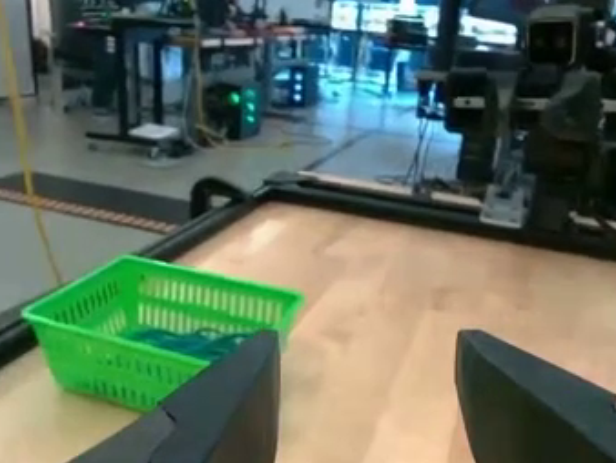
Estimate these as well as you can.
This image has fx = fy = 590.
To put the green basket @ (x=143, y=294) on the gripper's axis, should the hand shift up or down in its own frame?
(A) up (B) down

(B)

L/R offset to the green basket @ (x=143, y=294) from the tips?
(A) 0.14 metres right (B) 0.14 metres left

(B)

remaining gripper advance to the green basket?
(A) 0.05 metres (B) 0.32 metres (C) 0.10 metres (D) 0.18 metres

(B)

